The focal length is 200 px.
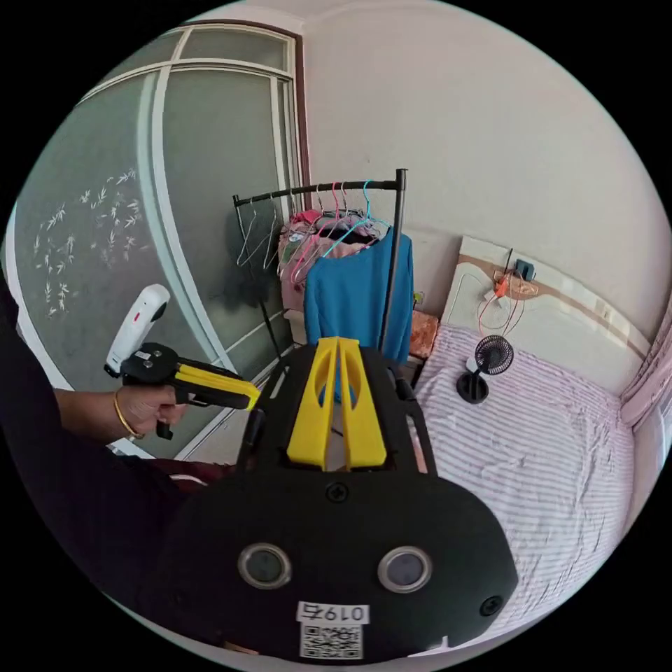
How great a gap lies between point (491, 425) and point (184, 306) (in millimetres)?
1719

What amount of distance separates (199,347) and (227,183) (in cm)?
102.7

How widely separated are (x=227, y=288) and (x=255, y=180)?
735mm

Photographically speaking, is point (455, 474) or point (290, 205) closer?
point (455, 474)

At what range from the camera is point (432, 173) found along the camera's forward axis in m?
0.80

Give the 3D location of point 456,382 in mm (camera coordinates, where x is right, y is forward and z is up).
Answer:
(625, 883, -223)

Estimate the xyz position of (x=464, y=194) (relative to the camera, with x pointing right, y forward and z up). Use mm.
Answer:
(729, 776, 811)

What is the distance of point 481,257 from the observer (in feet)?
2.92

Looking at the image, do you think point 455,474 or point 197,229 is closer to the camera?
point 455,474

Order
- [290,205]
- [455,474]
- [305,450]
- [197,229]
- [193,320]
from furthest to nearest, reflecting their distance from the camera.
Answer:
[290,205] > [193,320] > [197,229] > [455,474] > [305,450]

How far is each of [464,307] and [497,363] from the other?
515 millimetres

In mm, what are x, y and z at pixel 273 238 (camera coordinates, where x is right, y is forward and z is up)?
(-443, 1275, 730)

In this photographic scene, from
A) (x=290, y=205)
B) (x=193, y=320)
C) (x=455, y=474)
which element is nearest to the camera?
(x=455, y=474)

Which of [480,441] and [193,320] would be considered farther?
[193,320]

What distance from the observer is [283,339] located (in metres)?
1.76

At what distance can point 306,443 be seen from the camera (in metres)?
0.06

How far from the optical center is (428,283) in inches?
48.41

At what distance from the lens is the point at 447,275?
3.674 feet

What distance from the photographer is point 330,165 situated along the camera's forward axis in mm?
1016

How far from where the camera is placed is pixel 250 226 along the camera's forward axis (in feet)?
3.59

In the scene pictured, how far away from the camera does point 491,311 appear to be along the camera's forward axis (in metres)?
0.97

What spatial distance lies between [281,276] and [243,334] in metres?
0.52

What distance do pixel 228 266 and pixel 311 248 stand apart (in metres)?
0.55
